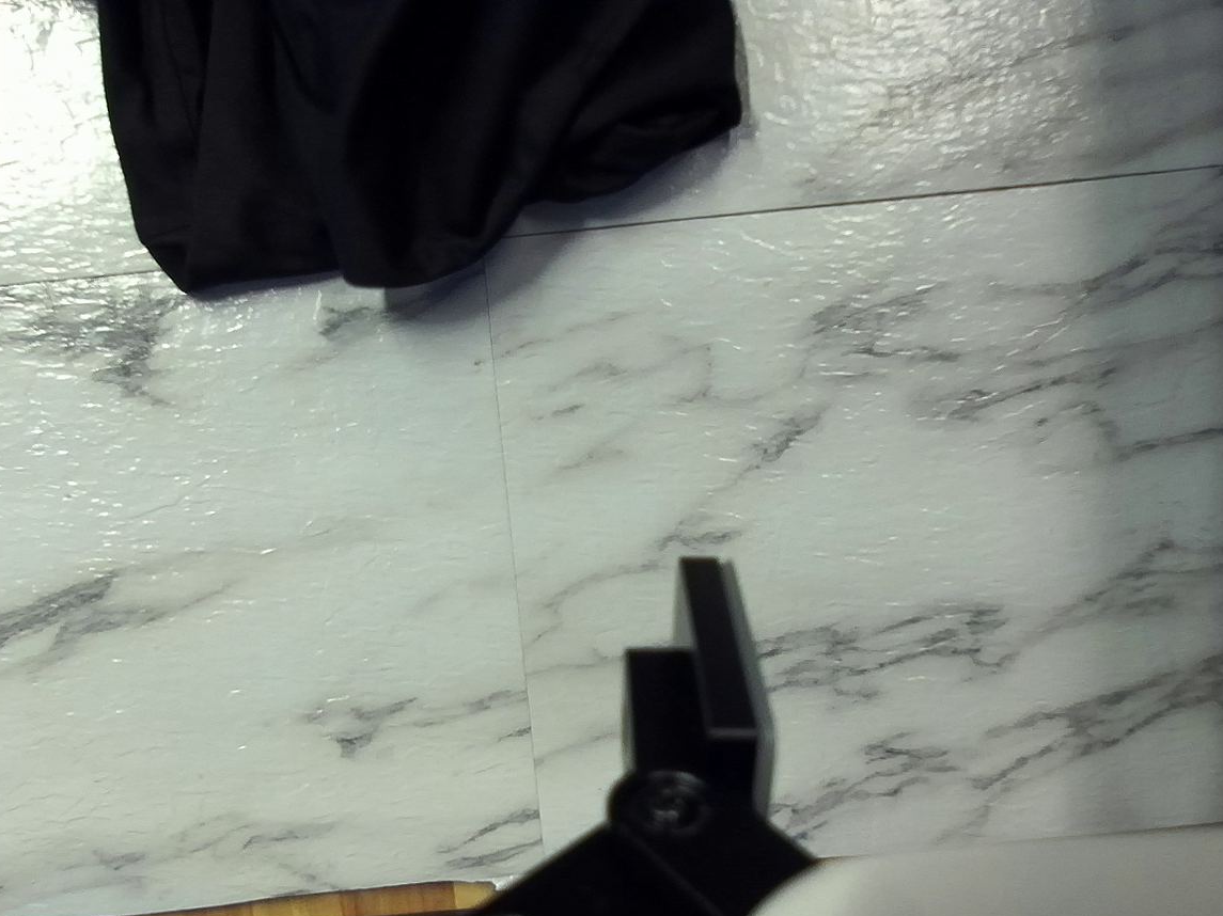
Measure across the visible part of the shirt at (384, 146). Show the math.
True size ~ 22.8 cm
Opposite edges: (118, 146), (696, 146)
Size in the image = 696 - 118 = 578 px
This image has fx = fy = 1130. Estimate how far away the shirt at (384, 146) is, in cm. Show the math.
Distance from the camera = focal length * true size / size in the image = 1130 * 22.8 / 578 = 44.6 cm
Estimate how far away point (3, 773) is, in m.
0.49
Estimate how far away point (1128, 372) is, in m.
0.47
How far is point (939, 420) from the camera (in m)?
0.47
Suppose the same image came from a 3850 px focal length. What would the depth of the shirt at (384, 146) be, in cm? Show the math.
Distance from the camera = focal length * true size / size in the image = 3850 * 22.8 / 578 = 151.9 cm
